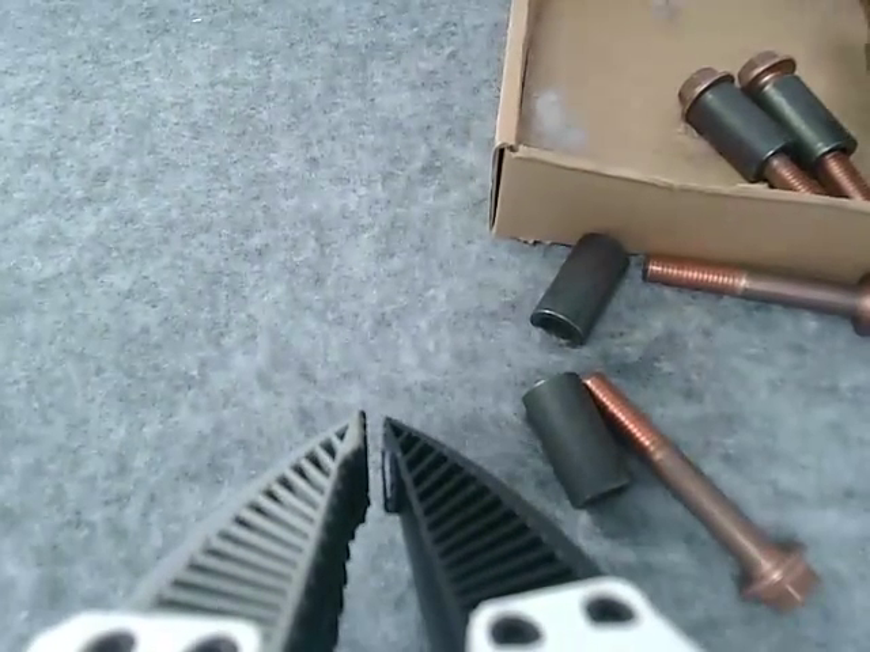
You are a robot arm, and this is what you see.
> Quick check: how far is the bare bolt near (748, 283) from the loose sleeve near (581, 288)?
approx 52 millimeters
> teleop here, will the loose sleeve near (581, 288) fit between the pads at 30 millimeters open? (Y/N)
Y
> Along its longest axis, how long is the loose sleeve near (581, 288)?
35 millimeters end to end.
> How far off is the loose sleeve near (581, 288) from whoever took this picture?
Somewhere near 176 millimeters.
